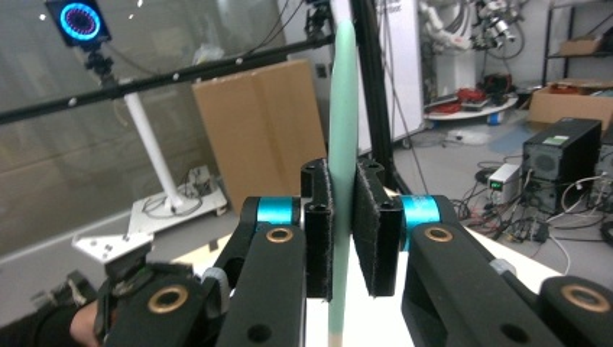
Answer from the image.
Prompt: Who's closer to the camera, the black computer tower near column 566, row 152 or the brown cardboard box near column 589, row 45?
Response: black computer tower

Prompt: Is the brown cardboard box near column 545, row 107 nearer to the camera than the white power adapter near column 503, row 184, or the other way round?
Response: white power adapter

